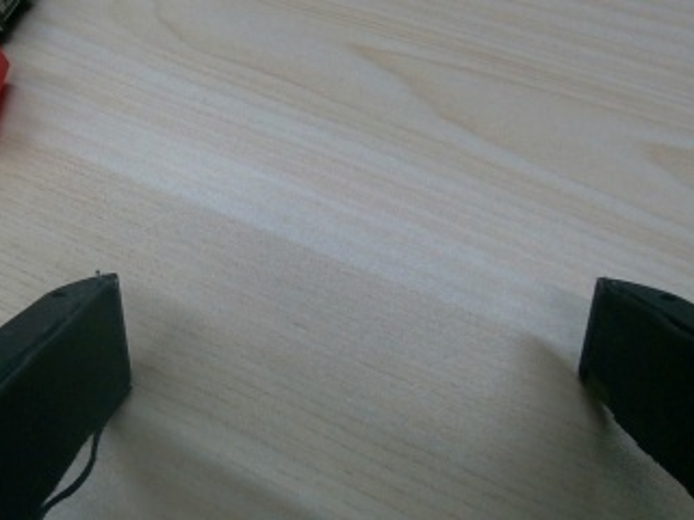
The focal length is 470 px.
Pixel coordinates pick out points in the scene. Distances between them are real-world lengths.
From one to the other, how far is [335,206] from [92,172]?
0.207ft

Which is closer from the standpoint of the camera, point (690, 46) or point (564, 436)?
point (564, 436)

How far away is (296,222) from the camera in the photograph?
0.373 feet

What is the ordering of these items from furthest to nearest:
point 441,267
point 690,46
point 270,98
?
point 690,46 > point 270,98 > point 441,267

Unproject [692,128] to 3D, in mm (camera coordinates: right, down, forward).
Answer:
(95, -36, 137)

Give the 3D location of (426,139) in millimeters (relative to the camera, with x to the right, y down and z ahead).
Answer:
(21, -32, 128)

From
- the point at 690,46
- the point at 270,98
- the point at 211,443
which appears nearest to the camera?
the point at 211,443

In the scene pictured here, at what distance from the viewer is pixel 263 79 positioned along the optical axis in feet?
0.443

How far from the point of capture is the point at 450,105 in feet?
0.444

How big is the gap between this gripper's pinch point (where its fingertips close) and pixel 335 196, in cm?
2.3

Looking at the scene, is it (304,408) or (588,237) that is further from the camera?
(588,237)

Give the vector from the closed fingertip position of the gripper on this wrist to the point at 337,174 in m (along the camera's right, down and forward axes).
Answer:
(-0.003, -0.028, 0.008)

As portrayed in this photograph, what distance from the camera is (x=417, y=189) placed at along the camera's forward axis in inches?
4.75

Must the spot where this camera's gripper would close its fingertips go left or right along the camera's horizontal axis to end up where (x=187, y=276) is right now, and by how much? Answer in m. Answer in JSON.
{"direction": "left", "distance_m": 0.037}

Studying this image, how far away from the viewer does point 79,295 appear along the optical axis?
0.227 feet

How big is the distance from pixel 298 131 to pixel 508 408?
8.5cm

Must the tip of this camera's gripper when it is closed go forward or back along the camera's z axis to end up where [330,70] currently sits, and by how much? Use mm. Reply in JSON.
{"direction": "forward", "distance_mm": 26}

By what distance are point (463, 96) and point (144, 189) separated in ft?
0.300

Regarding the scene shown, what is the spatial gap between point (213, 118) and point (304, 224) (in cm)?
4.2

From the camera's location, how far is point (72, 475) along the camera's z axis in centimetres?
8.4

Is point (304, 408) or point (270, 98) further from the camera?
point (270, 98)

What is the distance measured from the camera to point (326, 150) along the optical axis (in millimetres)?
125

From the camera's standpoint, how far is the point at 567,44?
15.0cm

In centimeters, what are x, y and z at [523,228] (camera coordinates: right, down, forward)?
(4.3, -0.8, 11.7)

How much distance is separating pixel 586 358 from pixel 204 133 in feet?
0.345

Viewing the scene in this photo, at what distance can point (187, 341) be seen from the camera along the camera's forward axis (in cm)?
9.8

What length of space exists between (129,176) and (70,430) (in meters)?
0.071
